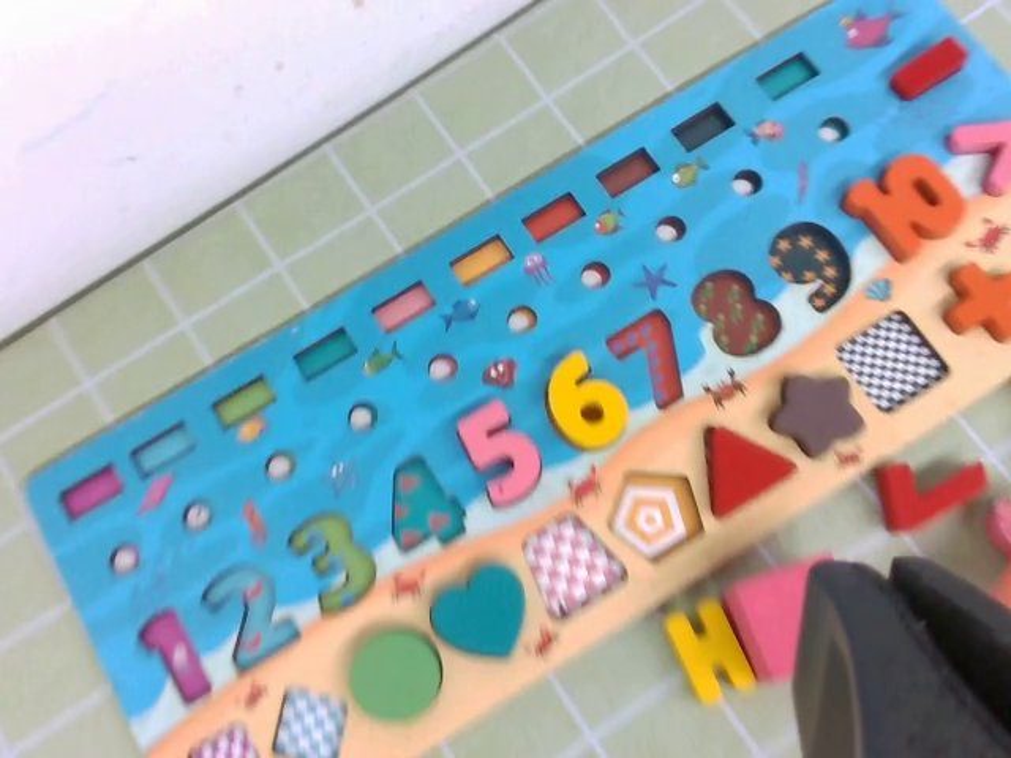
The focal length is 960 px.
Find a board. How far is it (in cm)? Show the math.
Location: (326, 435)
Edges: (461, 221), (678, 588)
Span in the image = √((678 - 461)² + (588 - 221)²) = 426 px
True span ≈ 18.2 cm
Depth = focal length × true span / span in the image = 960 × 18.2 / 426 = 41.0 cm
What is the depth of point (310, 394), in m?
0.40
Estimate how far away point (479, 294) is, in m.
0.41
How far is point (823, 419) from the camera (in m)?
0.38
